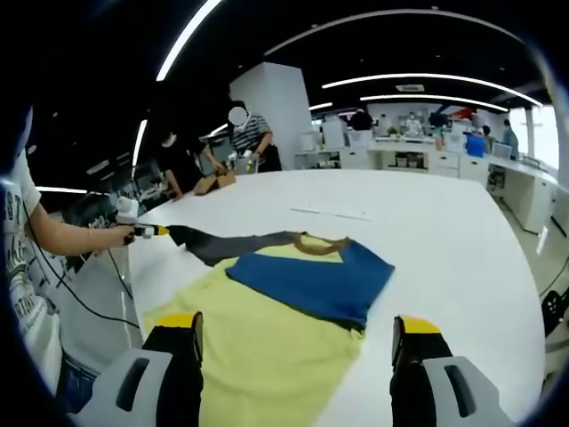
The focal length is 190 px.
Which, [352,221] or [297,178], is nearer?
[352,221]

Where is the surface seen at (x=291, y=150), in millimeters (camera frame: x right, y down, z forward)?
(-48, -1275, 2936)

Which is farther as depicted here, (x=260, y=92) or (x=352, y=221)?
(x=260, y=92)

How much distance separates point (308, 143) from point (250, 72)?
1751mm

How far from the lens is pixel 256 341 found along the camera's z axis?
8.95 inches

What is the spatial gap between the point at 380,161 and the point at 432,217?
8.460ft

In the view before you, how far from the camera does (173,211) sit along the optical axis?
108.7cm

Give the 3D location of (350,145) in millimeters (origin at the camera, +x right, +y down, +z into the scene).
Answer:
(771, -1121, 2309)

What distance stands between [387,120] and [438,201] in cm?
603.7

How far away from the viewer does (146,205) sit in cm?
366.9

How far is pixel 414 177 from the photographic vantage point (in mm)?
762

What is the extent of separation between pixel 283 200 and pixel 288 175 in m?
0.52

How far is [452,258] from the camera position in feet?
0.90

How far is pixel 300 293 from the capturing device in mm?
296

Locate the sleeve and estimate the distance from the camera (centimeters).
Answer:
[235,242], 51.1 centimeters

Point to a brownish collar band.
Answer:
[320, 242]

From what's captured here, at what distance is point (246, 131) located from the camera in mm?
1638

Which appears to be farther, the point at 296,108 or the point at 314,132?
the point at 296,108

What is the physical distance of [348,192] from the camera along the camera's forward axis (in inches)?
27.78
